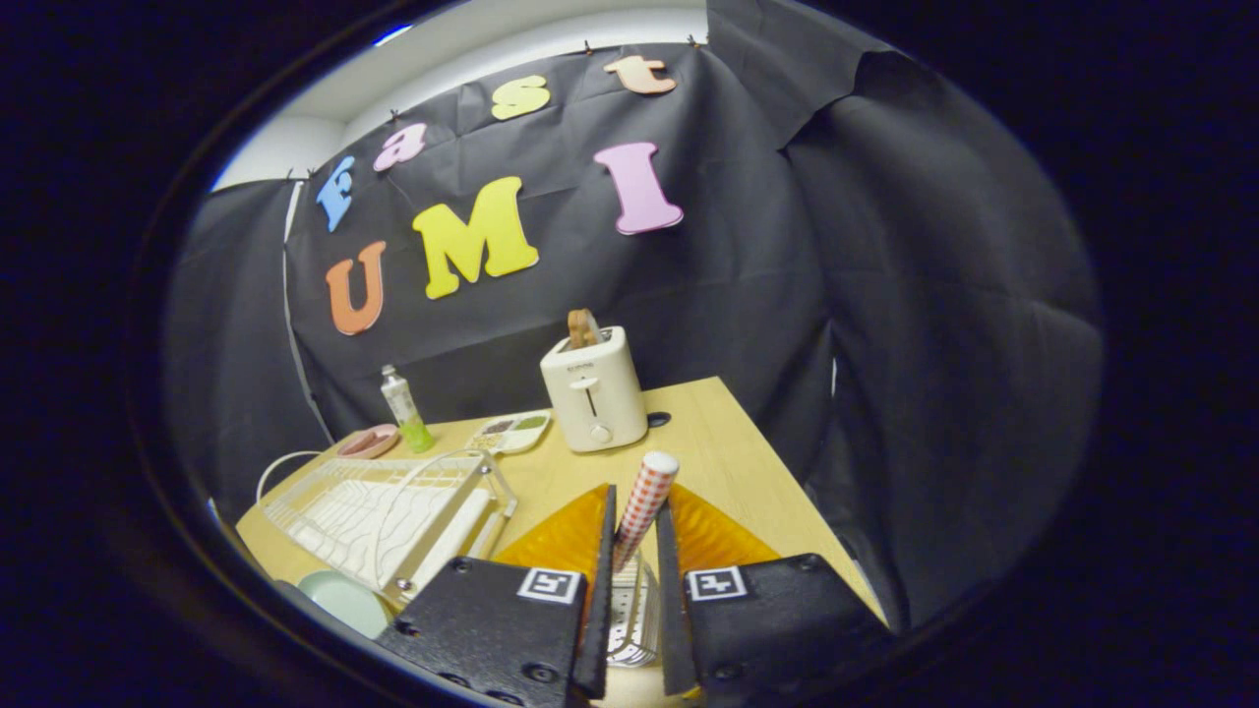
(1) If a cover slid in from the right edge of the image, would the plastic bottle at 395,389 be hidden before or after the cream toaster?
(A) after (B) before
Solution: (A) after
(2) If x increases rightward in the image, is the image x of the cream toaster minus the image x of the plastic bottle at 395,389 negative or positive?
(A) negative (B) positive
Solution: (B) positive
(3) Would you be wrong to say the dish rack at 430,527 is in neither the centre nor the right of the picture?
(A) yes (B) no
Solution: (B) no
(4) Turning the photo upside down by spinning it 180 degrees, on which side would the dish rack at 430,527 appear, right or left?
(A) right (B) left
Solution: (A) right
